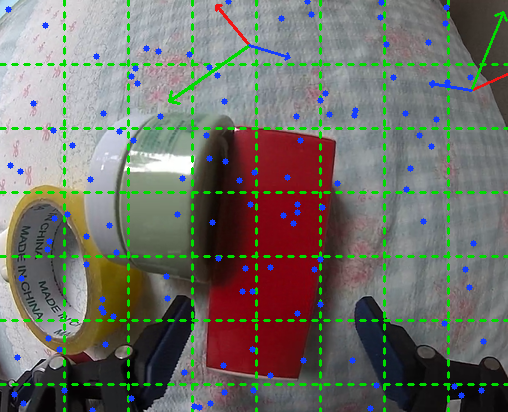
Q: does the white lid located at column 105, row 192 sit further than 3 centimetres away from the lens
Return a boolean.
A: True
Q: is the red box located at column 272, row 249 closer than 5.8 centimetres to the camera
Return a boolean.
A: False
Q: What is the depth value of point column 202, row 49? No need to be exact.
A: 14 centimetres
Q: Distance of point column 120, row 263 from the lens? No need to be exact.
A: 9 centimetres
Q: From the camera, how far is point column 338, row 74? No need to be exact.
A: 13 centimetres
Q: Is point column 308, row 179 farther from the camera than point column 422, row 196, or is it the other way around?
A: Point column 422, row 196
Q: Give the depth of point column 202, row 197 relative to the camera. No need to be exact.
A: 8 centimetres
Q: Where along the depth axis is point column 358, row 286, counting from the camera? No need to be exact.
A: 12 centimetres
